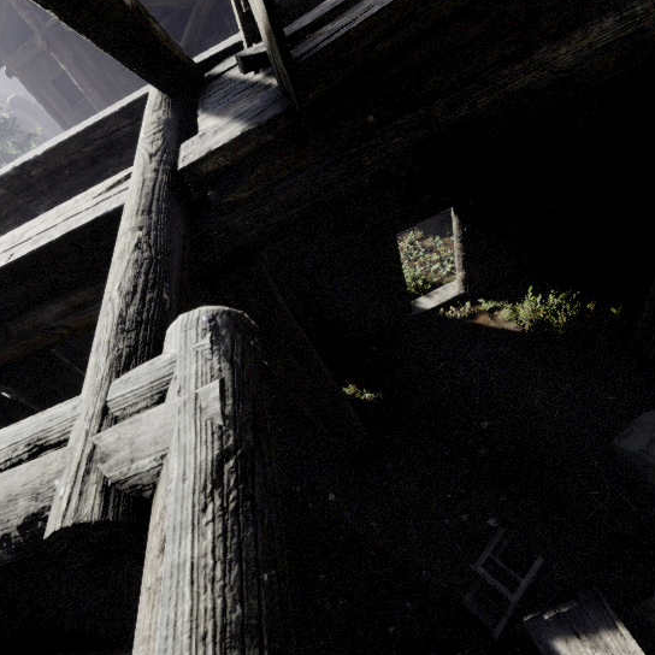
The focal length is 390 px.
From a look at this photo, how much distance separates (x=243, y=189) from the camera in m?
2.73

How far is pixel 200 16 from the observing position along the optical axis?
10.9m

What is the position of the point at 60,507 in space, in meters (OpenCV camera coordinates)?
(-0.82, 0.56, 1.13)

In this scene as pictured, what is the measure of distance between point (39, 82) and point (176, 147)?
52.0 feet

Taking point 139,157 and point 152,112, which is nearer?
point 139,157

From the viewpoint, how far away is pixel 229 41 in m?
4.37

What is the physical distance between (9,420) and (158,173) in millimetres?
5186

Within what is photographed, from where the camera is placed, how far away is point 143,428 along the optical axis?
123 centimetres

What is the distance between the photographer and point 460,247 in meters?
7.26

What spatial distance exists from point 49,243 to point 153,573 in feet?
8.68

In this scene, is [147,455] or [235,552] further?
[147,455]

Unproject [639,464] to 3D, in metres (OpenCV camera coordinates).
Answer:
(4.13, 1.83, 5.11)

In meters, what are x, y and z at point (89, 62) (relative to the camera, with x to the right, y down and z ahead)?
(-8.35, -9.26, 13.86)

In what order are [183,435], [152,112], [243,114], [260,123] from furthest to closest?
[152,112], [243,114], [260,123], [183,435]

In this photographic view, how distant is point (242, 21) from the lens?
10.4 ft

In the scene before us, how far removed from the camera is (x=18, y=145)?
20.8 m

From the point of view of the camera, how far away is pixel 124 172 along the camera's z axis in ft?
9.86

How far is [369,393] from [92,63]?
50.2 ft

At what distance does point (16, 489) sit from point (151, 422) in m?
0.56

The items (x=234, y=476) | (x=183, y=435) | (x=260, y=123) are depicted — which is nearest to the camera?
(x=234, y=476)

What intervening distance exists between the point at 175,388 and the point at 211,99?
10.9ft

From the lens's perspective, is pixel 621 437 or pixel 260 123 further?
pixel 621 437

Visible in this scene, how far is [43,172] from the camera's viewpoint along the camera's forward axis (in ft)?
15.2
